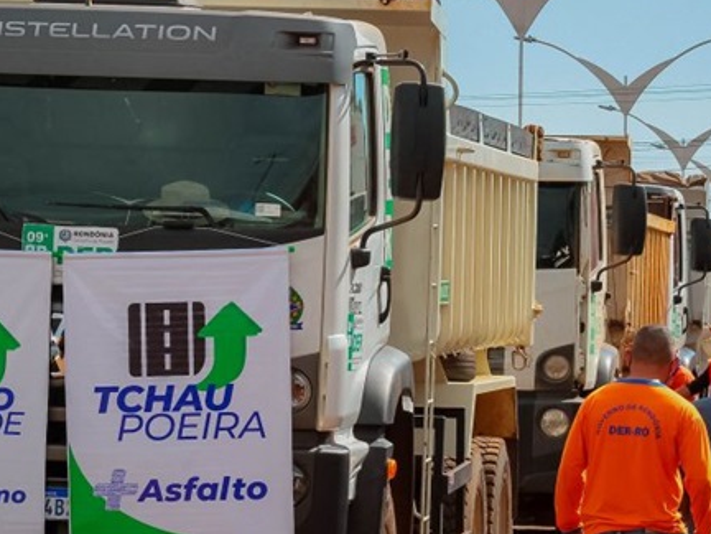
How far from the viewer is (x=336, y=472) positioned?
9118 mm

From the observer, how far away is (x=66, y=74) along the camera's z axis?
30.6 ft

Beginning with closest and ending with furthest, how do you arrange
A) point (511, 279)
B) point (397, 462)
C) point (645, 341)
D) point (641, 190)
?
point (645, 341) → point (397, 462) → point (511, 279) → point (641, 190)

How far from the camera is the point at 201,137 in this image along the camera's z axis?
30.4ft

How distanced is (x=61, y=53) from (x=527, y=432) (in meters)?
8.97

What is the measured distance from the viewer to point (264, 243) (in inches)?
359

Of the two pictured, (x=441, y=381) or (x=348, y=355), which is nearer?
(x=348, y=355)

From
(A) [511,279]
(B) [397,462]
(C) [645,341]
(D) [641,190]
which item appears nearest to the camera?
(C) [645,341]

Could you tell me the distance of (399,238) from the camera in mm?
11211

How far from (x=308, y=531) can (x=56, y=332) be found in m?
1.32

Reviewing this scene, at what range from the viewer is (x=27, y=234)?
9170 millimetres

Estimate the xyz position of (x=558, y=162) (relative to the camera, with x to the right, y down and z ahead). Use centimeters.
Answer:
(165, -85, 1807)

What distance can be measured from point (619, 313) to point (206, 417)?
12.5m

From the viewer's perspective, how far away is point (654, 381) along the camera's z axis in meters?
8.92

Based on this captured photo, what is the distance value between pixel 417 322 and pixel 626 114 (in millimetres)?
40046

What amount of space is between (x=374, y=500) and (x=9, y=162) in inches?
82.1

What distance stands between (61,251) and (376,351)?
5.45 feet

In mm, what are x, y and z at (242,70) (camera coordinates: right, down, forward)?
(-466, -814, 9247)

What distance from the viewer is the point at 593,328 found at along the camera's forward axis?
18.3m

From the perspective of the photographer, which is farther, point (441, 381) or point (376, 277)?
point (441, 381)

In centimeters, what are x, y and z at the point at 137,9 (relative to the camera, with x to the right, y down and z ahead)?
(-92, -108, 939)

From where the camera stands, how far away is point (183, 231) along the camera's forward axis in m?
9.14
